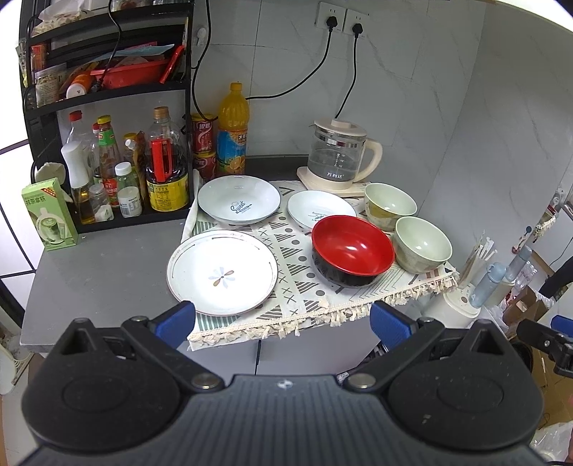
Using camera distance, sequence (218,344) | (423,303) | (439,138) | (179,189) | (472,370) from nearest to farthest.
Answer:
1. (472,370)
2. (218,344)
3. (179,189)
4. (439,138)
5. (423,303)

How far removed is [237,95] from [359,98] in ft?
1.37

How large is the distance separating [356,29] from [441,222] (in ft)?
3.24

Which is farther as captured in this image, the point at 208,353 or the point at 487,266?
the point at 487,266

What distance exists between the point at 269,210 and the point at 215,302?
27.7 centimetres

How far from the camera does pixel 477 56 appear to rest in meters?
0.73

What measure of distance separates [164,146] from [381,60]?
0.71 m

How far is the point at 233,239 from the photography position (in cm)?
53.1

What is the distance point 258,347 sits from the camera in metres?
0.54

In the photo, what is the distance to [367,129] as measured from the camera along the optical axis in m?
0.86

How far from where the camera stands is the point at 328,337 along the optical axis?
0.63 metres

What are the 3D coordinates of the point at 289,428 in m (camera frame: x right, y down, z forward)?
(0.001, 0.038, 0.044)

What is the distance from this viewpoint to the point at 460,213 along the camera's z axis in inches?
41.71

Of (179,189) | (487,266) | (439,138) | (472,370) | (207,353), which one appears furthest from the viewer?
(439,138)

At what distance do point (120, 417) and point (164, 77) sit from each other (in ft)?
1.75

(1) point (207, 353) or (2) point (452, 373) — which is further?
(1) point (207, 353)

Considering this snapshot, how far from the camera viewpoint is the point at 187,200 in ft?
1.92

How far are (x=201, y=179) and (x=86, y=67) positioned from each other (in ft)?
1.39

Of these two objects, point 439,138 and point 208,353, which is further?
point 439,138

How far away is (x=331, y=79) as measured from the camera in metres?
0.69

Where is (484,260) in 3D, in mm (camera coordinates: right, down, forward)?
(739, 82, 776)

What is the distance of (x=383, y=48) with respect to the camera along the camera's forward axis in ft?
2.14

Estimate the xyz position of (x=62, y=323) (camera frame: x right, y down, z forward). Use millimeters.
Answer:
(-402, 155, 340)
